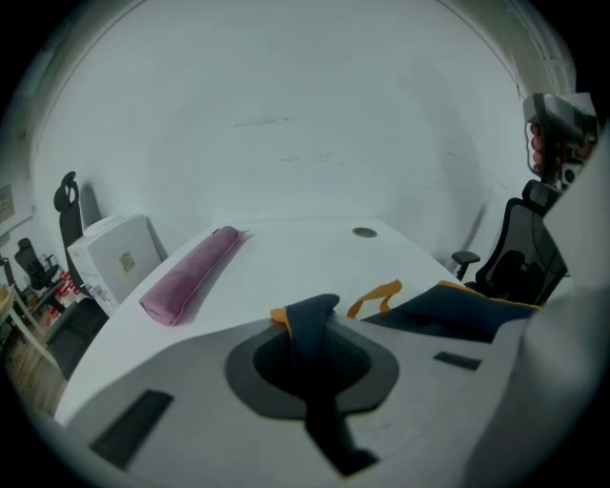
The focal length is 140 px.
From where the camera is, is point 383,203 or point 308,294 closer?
point 308,294

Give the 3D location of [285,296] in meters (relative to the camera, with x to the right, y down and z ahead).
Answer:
(-0.027, 0.069, 0.177)

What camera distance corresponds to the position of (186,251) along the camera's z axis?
11.29 inches

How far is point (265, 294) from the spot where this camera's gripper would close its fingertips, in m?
0.093

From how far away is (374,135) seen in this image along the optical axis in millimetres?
368

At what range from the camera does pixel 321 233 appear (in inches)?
14.23

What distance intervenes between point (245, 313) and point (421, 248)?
769 millimetres

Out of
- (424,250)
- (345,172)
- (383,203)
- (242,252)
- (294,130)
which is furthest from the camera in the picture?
(424,250)

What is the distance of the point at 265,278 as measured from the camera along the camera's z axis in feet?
0.680

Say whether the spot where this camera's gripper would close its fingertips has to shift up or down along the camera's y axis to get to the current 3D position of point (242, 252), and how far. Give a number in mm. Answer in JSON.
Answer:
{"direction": "up", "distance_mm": 36}

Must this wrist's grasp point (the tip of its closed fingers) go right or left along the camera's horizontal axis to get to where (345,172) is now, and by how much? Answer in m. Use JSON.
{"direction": "right", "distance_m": 0.115}

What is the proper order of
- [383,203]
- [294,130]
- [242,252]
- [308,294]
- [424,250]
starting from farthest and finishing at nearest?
[424,250], [383,203], [294,130], [242,252], [308,294]

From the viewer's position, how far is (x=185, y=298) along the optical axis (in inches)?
5.67

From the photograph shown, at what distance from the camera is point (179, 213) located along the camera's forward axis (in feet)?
1.367

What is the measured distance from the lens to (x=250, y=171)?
39.2 centimetres

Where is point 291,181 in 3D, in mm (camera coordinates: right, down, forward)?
(-47, -190, 419)

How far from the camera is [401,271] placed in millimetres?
218

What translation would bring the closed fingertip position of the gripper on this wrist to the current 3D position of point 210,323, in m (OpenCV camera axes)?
(-0.117, 0.038, 0.023)

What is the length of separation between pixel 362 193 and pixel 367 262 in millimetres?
304

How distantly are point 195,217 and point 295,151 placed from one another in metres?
0.406

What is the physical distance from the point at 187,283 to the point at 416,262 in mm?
380

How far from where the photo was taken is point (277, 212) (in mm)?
459

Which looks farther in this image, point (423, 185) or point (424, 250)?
point (424, 250)

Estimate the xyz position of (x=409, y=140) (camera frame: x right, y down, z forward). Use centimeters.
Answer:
(35.7, -35.8, 37.3)

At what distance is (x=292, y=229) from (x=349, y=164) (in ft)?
0.894

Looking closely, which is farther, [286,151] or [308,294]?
[286,151]

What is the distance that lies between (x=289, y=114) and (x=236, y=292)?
0.460 meters
